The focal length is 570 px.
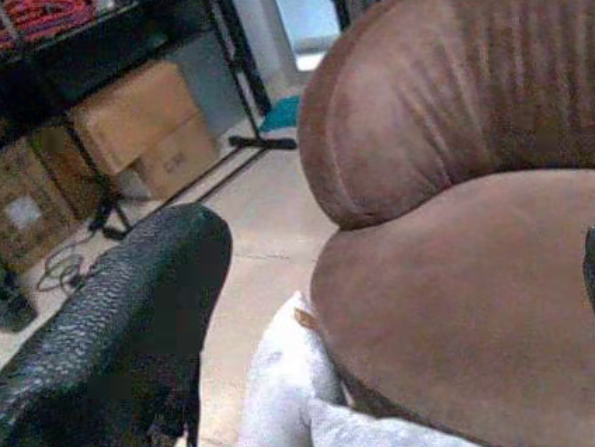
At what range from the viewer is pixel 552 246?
74.2 cm

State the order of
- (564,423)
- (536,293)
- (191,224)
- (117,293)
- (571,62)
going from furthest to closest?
(571,62), (536,293), (564,423), (191,224), (117,293)

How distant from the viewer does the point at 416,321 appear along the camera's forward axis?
734mm

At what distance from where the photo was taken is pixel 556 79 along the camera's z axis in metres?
0.863

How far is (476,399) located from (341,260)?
34.5 cm

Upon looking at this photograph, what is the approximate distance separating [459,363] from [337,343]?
0.197 meters

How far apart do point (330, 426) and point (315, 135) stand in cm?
44.9

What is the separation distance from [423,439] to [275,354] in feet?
0.981

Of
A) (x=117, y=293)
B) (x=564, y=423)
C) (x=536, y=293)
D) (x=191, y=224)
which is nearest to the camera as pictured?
(x=117, y=293)

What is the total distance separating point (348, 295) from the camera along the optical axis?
2.750ft

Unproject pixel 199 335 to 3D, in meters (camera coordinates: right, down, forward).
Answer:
(-0.014, 0.016, 0.087)

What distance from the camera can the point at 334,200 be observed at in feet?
3.133

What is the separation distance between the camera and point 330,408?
0.718 metres

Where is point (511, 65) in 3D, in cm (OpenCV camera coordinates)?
(35.1, -25.9, 89.3)

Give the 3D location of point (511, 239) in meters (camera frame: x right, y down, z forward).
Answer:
(0.302, 0.023, 0.781)

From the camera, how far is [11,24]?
64.62 inches

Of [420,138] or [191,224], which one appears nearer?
[191,224]

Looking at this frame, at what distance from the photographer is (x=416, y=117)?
36.94 inches

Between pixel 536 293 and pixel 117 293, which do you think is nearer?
pixel 117 293

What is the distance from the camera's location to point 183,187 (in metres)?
2.302

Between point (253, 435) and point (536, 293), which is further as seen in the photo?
point (253, 435)

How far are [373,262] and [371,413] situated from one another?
21.8 cm

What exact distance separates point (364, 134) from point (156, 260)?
857 millimetres
